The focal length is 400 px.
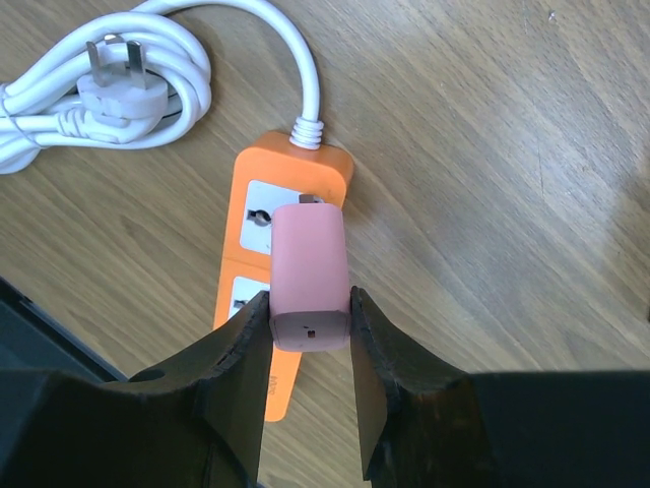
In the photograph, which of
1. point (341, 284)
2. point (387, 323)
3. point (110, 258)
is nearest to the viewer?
point (387, 323)

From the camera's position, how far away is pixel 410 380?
68mm

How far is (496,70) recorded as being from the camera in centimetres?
16.4

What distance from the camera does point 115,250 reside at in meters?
0.24

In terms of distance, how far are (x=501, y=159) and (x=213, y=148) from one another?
13.7 cm

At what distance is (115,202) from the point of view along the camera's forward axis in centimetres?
22.8

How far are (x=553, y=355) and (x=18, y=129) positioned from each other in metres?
0.29

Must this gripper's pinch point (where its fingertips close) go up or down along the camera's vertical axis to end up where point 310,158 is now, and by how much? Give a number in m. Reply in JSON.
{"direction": "up", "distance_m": 0.056}

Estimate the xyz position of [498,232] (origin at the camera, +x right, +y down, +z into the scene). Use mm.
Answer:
(82, -7, 192)

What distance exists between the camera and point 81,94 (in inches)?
6.35

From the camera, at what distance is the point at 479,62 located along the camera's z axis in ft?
0.54

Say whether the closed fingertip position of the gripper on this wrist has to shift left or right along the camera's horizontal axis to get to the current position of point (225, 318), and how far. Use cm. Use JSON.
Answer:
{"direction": "left", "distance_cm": 4.7}

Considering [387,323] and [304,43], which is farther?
[304,43]

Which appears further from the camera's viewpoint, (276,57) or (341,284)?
(276,57)

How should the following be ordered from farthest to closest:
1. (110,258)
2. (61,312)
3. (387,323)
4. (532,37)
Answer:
(61,312) → (110,258) → (532,37) → (387,323)

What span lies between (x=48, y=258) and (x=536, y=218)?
28.7cm

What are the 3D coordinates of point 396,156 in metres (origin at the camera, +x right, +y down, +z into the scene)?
(0.032, -0.042, 0.187)

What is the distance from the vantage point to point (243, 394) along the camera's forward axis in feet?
0.31

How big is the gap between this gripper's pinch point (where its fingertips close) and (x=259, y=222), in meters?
0.05

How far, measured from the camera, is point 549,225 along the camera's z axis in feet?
0.61

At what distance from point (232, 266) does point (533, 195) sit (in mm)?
144

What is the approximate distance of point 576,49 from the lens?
155mm

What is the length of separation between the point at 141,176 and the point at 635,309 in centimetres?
26.3

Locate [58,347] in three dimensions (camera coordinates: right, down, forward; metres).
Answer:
(-0.198, 0.074, 0.293)

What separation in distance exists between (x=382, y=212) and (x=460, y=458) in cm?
16.6

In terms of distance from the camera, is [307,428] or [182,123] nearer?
[182,123]

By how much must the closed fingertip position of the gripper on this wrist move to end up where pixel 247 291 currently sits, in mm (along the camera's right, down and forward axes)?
(-34, 2, 47)
